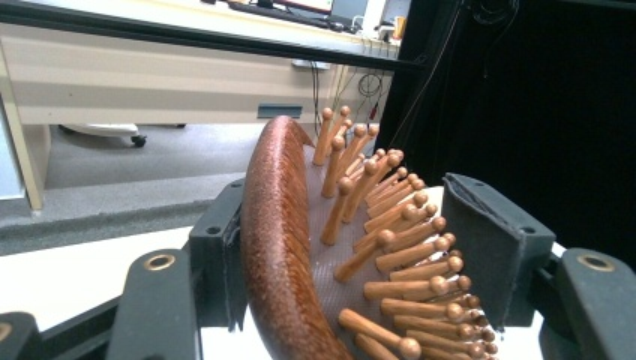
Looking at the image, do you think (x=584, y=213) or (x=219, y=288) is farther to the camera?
(x=584, y=213)

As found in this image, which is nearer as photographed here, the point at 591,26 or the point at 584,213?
the point at 591,26

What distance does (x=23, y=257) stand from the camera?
0.282 meters

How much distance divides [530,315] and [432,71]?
131.7 centimetres

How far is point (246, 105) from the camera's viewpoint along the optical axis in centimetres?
135.2

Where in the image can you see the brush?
[276, 248]

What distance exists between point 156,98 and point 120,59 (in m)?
0.167

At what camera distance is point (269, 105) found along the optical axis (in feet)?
4.590

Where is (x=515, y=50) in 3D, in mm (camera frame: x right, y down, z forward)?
(722, -477, 1187)

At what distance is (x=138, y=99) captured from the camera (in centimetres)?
114.5

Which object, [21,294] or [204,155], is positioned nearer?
[21,294]

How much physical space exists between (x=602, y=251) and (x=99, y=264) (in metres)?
1.332

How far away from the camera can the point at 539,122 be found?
1.144m

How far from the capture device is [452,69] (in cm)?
131.2

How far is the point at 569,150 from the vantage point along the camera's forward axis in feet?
3.522

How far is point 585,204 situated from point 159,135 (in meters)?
1.920

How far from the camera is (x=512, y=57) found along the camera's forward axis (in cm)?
119.7

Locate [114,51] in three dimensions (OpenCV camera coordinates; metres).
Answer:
(-0.645, -0.406, 1.022)
